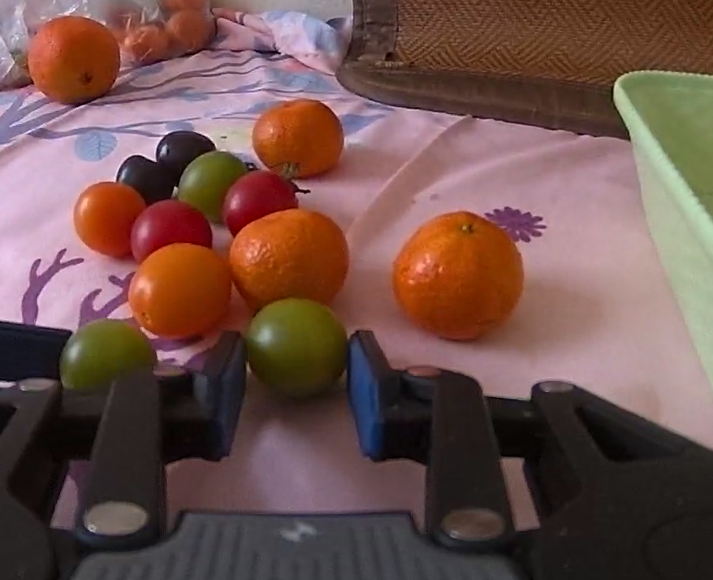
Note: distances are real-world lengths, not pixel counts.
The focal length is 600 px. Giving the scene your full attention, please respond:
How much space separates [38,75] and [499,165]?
308 mm

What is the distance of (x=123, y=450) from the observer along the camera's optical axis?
0.07m

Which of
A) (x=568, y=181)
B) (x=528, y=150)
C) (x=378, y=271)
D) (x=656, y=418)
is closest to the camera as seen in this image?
(x=656, y=418)

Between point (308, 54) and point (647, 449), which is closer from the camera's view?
point (647, 449)

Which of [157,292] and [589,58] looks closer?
[157,292]

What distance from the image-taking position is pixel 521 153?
28.4cm

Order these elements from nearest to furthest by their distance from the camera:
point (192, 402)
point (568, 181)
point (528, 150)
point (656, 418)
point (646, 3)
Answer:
point (192, 402)
point (656, 418)
point (568, 181)
point (528, 150)
point (646, 3)

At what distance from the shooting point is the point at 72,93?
0.36m

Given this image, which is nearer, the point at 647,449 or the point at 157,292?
the point at 647,449

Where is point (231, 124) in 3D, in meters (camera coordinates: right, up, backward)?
(-0.071, 0.093, -0.330)

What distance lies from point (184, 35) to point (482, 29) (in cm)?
24.6

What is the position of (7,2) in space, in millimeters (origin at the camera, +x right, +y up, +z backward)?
(-309, 249, -430)

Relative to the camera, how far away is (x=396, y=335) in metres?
0.19

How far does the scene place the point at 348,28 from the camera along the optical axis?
43.2 centimetres

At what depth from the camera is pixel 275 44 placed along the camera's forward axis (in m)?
0.44

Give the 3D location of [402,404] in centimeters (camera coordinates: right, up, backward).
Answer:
(0.8, -2.1, -10.9)

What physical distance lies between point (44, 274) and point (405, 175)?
15.8 cm

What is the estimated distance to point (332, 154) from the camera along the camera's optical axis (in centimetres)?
26.9

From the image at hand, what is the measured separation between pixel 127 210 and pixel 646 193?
0.655 ft

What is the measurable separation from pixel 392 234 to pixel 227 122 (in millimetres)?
152

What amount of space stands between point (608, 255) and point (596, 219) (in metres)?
0.03

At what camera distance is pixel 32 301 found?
8.23 inches

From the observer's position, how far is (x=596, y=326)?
18.8 centimetres
